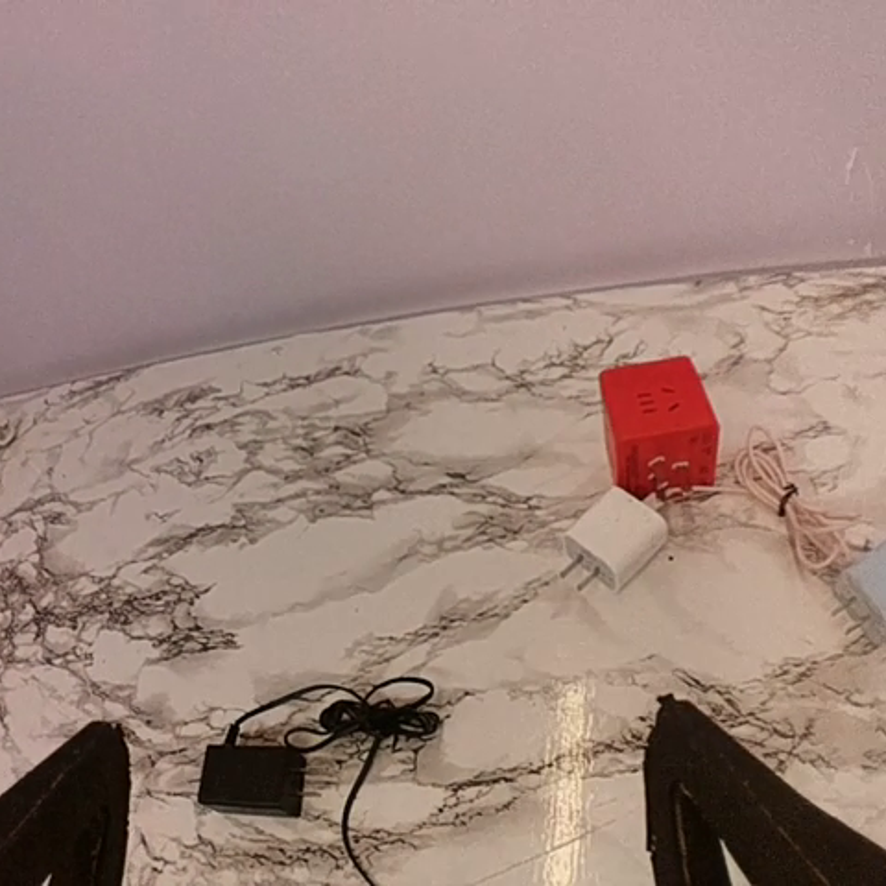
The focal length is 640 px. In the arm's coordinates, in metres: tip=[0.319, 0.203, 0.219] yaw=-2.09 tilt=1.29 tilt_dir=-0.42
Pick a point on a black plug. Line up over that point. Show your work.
Black plug: at (246, 779)
Where the gripper would land: (527, 882)
Gap right in the picture ≈ -0.132 m
Gap up in the picture ≈ 0.059 m
Picture right, in the arm's axes = (cos(yaw), sin(yaw)) = (cos(-2.09), sin(-2.09)) = (-0.496, -0.868)
Picture up, in the arm's axes = (-sin(yaw), cos(yaw)) = (0.868, -0.496)
Move = gap right × picture right + gap up × picture up = -0.132 × (-0.496, -0.868) + 0.059 × (0.868, -0.496) = (0.117, 0.085) m
New position = tip + move = (0.319, 0.203) + (0.117, 0.085) = (0.436, 0.288) m
Distance to move = √(0.117² + 0.085²) = 0.145 m
Lined up to begin with (within 0.02 m)? 0.145 ≥ 0.02, so no
